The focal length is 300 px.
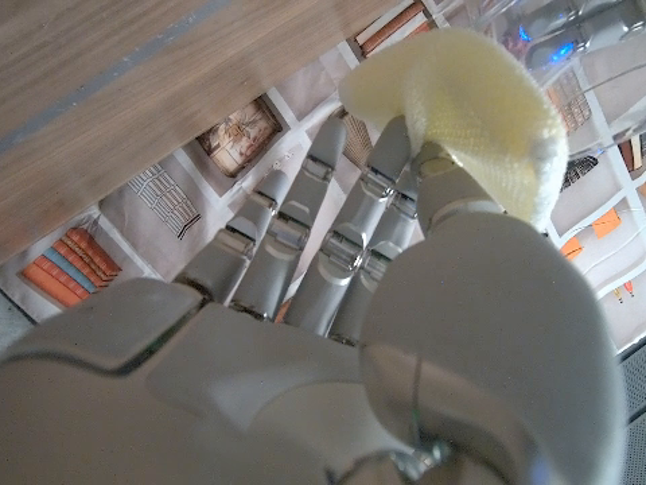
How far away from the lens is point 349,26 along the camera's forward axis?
0.501 metres

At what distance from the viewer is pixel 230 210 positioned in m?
0.564

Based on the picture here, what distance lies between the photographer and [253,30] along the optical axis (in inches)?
13.63

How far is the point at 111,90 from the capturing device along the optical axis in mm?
294

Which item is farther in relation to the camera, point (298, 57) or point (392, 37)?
point (392, 37)

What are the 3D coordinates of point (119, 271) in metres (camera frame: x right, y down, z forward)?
(-0.378, 0.051, 0.568)

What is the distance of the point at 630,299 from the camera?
2.124 feet

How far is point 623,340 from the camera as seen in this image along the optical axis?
2.178 ft

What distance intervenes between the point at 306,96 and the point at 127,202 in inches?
14.35

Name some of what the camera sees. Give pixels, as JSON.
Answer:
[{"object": "sponge", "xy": [477, 115]}]

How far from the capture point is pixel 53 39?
21.4 centimetres

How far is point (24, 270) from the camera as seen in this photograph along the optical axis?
0.539m

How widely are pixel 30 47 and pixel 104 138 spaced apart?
0.163m

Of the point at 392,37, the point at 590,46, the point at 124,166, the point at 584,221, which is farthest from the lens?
the point at 584,221

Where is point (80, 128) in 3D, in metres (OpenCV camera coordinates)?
(-0.247, -0.107, 0.318)

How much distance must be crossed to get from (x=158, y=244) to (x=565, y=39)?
606 mm

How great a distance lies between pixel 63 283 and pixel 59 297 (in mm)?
24

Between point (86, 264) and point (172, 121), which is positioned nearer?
point (172, 121)
